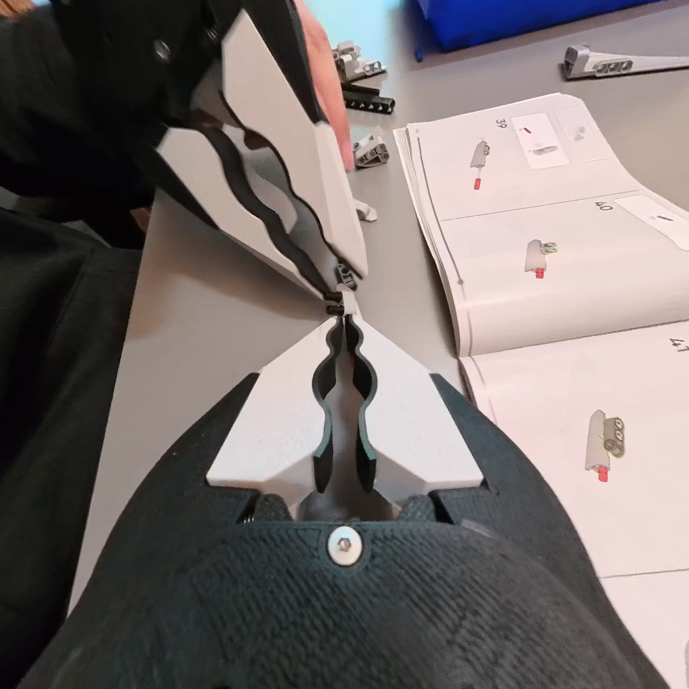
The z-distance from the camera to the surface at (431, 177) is 8 inches.
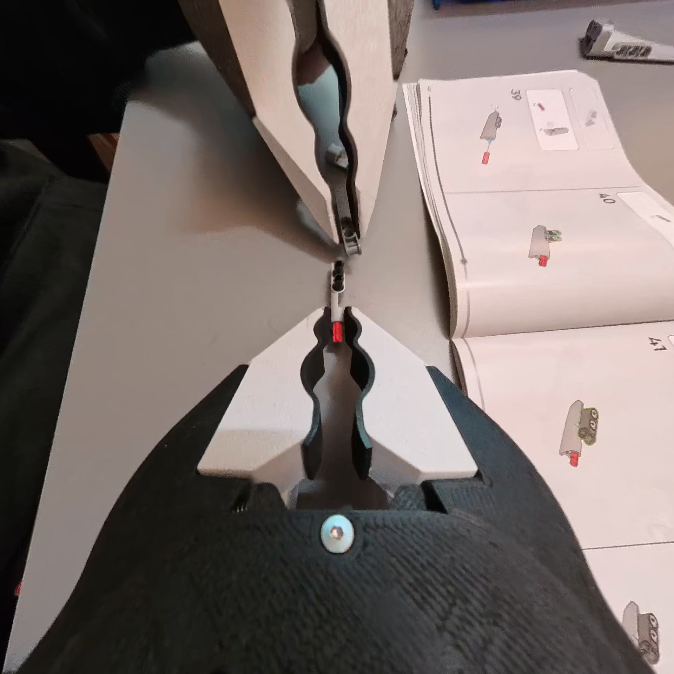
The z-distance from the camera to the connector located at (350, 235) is 6 inches.
